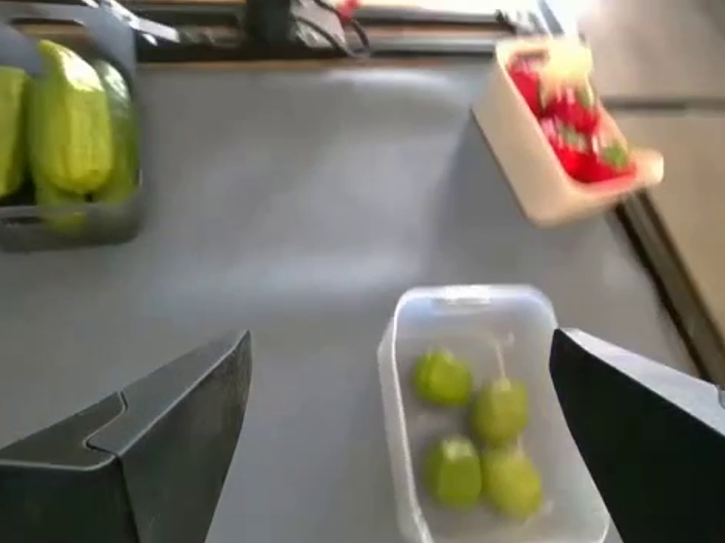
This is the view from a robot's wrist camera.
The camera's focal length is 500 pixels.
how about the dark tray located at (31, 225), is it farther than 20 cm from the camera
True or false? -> True
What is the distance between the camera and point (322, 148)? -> About 53.8 cm.
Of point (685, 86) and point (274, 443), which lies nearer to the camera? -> The closer one is point (274, 443).
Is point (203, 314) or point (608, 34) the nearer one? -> Should be point (203, 314).
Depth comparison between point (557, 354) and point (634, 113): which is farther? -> point (634, 113)
